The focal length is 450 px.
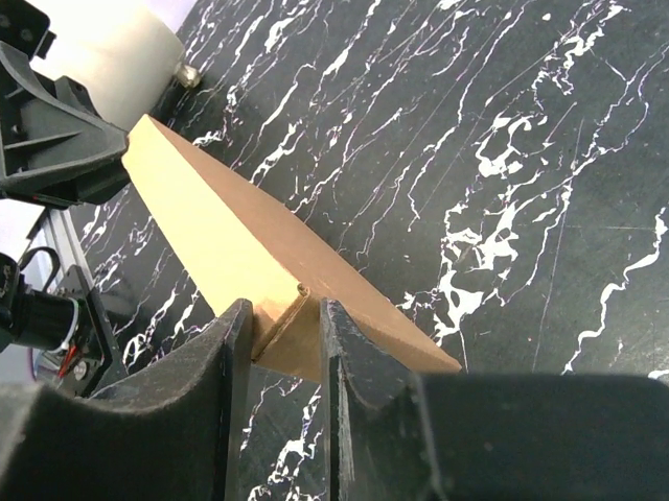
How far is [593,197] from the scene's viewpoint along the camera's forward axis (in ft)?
0.758

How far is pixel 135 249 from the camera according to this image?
49.3 cm

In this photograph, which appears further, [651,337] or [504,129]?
[504,129]

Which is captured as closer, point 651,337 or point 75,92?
point 651,337

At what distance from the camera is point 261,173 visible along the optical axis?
0.401 m

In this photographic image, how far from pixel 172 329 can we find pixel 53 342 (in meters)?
0.179

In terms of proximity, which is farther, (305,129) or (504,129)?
(305,129)

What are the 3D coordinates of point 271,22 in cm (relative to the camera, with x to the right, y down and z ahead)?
(-7.0, -24.9, 49.1)

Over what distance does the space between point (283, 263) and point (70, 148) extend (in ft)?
0.655

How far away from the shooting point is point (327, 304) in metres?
0.135

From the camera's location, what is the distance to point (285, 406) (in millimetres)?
295

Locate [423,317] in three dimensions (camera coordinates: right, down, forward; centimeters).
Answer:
(5.0, 3.8, 26.0)

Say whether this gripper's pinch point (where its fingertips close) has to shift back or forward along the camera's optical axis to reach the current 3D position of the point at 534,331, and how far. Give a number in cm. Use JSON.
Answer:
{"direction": "forward", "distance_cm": 7.6}

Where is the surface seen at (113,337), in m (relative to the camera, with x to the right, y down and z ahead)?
(-0.230, 0.091, 0.456)

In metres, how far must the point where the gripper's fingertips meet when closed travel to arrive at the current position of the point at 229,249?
0.039

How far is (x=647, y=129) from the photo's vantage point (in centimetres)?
22.8

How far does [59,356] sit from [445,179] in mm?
469

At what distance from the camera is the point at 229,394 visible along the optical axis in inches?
3.74

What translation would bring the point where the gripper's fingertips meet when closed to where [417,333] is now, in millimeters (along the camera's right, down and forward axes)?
(59, 24, 89)

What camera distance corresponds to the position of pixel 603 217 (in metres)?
0.225

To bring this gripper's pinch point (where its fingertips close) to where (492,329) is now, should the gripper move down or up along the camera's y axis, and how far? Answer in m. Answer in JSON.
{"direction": "down", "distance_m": 0.021}

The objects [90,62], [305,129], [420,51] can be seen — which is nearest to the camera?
[420,51]

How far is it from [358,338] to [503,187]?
0.622ft

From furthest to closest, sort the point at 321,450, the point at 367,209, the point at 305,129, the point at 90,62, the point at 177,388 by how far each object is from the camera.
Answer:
the point at 90,62 → the point at 305,129 → the point at 367,209 → the point at 321,450 → the point at 177,388

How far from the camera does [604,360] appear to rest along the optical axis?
0.203 metres

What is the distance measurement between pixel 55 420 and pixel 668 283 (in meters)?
0.234

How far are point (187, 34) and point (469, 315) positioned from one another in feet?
1.900
